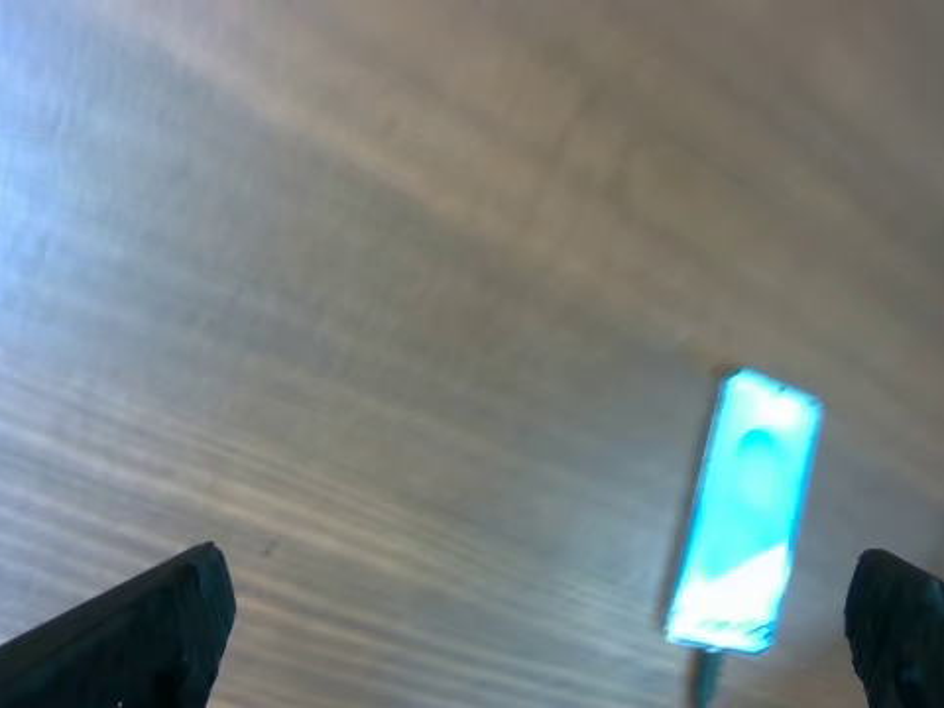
how far forward along the gripper's axis is the phone at (x=766, y=425) relative to the finger tips
Give it in millimetres.
233
The phone at (x=766, y=425) right of the gripper? Write 1 for yes and 0 for no.
1
